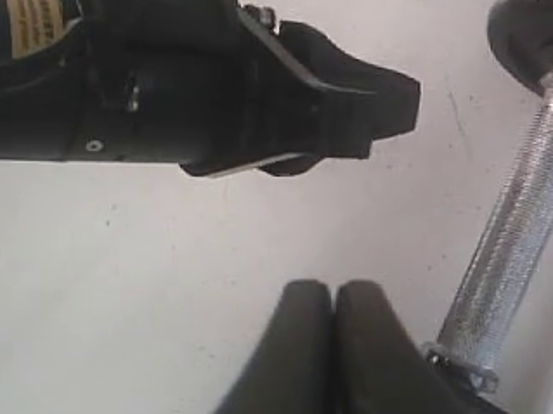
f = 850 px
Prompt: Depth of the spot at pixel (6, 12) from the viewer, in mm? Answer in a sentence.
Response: The spot at pixel (6, 12) has a depth from the camera of 252 millimeters.

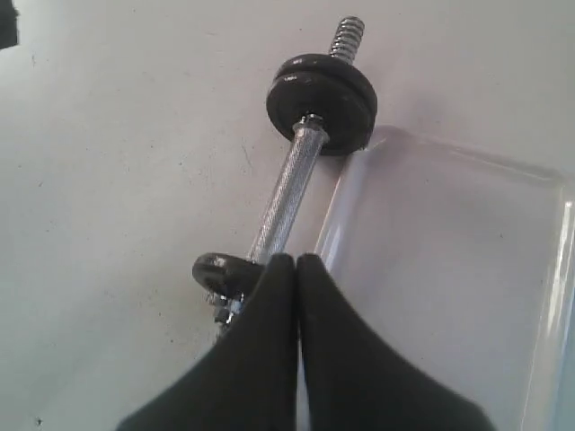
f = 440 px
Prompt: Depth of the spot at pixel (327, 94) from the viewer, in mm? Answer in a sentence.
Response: The spot at pixel (327, 94) has a depth from the camera of 335 millimeters.

